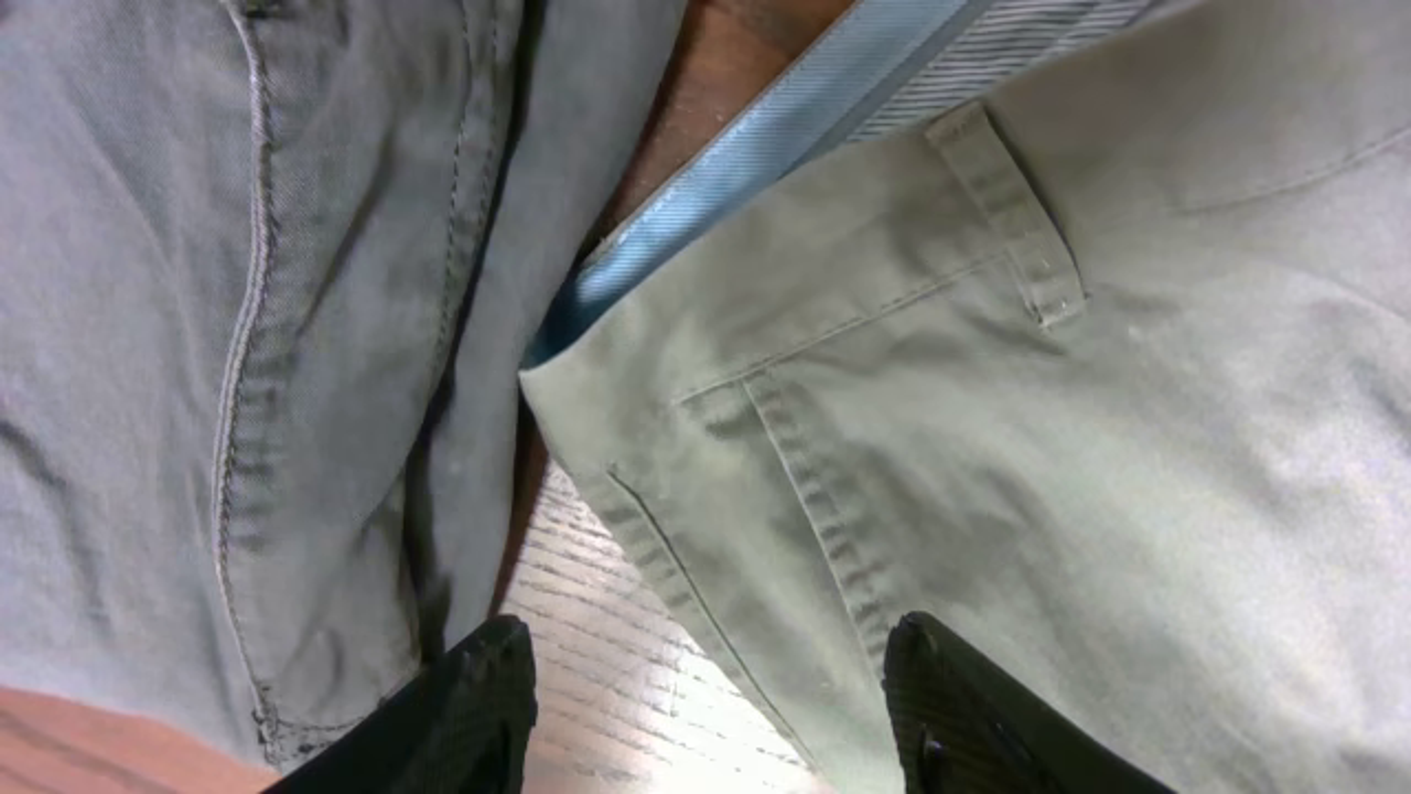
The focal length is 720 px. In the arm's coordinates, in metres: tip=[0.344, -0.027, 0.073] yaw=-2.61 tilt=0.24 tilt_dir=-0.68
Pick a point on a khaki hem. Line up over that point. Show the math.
Khaki hem: pixel (995, 442)
Spot straight below the gripper: (736, 458)
Error right in the picture ≈ 0.062 m
Error up in the picture ≈ 0.007 m
Picture right, in the arm's axes = (cos(yaw), sin(yaw)) = (cos(-2.61), sin(-2.61)) = (-0.862, -0.507)
Picture up, in the arm's axes = (-sin(yaw), cos(yaw)) = (0.507, -0.862)
Move = error right × picture right + error up × picture up = 0.062 × (-0.862, -0.507) + 0.007 × (0.507, -0.862) = (-0.050, -0.037) m
Goal = tip + move = (0.344, -0.027) + (-0.050, -0.037) = (0.294, -0.064) m
Length of the move = √((-0.050)² + (-0.037)²) = 0.062 m
Lined up before the move (within 0.02 m)? 0.062 ≥ 0.02, so no
